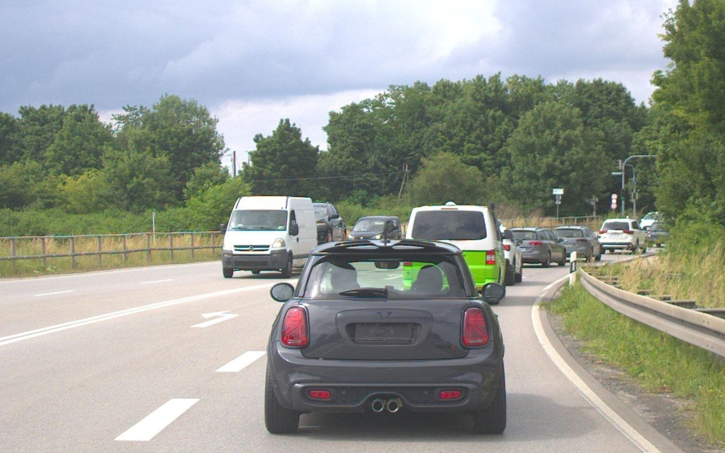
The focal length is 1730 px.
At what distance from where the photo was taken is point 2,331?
2502 centimetres

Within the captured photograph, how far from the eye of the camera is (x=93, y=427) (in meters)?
13.0

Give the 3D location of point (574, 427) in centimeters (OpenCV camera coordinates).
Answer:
(162, 152, 1318)

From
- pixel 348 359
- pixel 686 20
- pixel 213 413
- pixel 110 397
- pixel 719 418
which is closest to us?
pixel 348 359

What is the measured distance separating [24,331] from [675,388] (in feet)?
39.5

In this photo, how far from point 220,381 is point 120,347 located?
4.93 metres

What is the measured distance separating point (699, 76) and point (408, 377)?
36357 mm

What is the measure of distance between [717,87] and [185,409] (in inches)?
1297

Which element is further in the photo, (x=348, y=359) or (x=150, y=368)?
(x=150, y=368)

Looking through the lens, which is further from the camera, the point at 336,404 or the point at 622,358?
the point at 622,358

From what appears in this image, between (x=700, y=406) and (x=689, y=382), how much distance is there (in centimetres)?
132

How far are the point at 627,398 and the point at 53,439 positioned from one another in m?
5.57

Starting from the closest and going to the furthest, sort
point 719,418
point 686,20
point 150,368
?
point 719,418, point 150,368, point 686,20

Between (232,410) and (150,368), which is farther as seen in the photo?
(150,368)

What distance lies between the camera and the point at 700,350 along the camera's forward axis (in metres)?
16.5

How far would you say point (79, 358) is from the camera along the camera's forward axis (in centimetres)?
1997

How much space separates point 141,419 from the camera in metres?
13.5

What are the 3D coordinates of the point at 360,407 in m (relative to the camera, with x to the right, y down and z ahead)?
(-0.01, 1.21, 11.60)

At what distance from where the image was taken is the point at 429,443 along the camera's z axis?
12.2 metres

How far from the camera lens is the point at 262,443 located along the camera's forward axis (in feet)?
39.9

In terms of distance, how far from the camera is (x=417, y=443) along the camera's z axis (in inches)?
480

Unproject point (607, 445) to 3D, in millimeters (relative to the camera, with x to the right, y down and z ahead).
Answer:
(1707, 1520, 12080)

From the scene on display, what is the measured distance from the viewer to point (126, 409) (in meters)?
14.4
